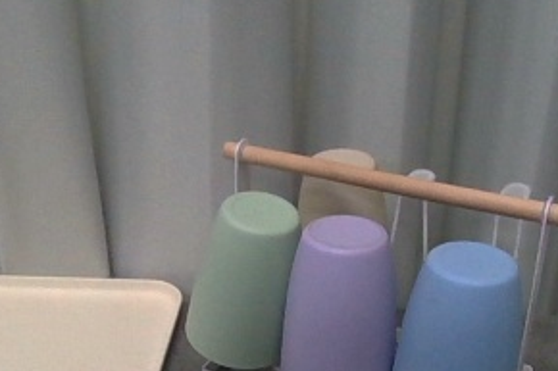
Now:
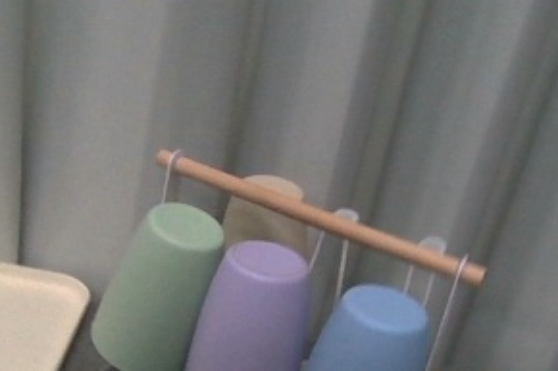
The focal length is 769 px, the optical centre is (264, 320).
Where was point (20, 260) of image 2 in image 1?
[111, 272]
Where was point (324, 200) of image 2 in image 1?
[397, 165]
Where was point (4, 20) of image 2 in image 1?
[60, 44]
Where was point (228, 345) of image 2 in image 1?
[318, 324]
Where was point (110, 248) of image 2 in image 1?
[195, 248]
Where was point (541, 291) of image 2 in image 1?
out of view
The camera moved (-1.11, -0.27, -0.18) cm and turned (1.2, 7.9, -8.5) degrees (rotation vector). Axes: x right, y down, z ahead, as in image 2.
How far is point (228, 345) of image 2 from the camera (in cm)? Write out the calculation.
Same point in image 1: (318, 324)
Lens distortion: small
Corrected for the turn = (318, 324) rotated by (-1.2, -7.9, 8.5) degrees = (210, 340)
Disparity in x = 210 - 228 = -18 px
Pixels from centre = 210 - 264 = -54 px
Depth = (focal length · move right - pixels from centre · move ahead) / disparity = (769 · (-1.11) - (-54) · (-0.18)) / (-18) = (-853.59 - 9.72) / (-18) = -863.31 / (-18) = 48.0 cm
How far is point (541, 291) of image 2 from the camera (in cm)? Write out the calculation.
Same point in image 1: out of view, so can't triangulate
Depth ≈ 72.3 cm
